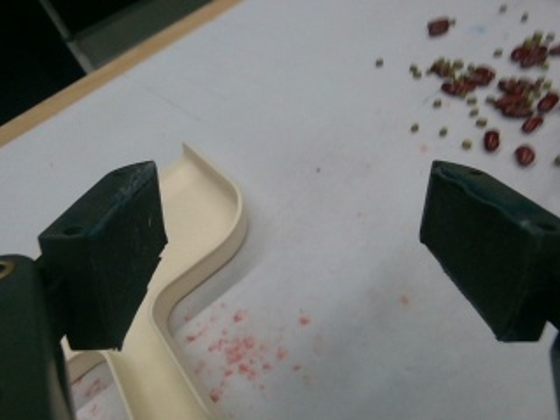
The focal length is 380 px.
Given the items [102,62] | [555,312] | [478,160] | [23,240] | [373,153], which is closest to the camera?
[555,312]

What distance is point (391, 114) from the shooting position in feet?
0.827

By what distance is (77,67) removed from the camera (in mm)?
1528

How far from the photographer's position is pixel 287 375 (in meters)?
0.161

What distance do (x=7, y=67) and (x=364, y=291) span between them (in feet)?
5.700

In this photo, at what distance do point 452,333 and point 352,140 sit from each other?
0.132 meters

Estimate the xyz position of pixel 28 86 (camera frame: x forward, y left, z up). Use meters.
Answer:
(1.484, 1.000, 0.491)

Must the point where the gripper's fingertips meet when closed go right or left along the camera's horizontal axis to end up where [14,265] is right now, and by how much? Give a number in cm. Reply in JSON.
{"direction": "left", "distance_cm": 5.3}

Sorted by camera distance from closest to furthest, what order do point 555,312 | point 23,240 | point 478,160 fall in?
point 555,312 < point 478,160 < point 23,240

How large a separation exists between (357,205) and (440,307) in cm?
6.9

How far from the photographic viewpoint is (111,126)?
331 mm

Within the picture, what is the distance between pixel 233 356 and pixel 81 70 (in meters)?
1.707

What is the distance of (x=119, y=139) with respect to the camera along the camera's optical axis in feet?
1.029

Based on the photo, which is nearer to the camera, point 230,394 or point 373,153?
point 230,394

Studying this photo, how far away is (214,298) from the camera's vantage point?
0.194 m

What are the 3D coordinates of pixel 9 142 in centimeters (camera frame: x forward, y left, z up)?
(35.8, 26.0, 6.5)

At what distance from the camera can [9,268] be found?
2.76 inches

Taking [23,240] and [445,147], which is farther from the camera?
[23,240]

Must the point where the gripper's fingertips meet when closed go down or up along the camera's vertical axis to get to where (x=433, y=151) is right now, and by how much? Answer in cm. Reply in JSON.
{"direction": "up", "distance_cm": 3.0}

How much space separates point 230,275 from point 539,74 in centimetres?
22.9

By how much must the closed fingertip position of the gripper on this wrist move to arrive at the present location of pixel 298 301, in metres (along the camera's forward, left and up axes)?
(0.074, -0.006, -0.048)

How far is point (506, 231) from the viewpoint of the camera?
0.265 feet

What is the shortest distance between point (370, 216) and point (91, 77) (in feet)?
1.296

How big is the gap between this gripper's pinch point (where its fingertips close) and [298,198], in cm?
11.6

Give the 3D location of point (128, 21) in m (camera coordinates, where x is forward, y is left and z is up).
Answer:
(1.560, 0.629, 0.782)

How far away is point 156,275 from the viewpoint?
21.0cm

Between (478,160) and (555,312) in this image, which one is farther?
(478,160)
